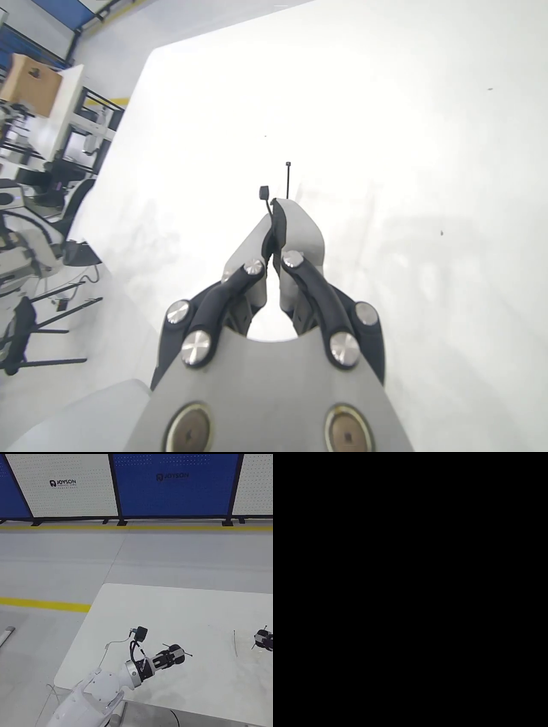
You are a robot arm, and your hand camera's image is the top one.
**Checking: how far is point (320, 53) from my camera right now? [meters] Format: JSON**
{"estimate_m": 0.261}

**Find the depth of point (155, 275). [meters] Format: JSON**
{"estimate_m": 0.351}

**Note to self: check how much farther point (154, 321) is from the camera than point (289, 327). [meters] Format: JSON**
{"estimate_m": 0.109}

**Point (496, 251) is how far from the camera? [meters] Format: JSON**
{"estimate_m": 0.155}

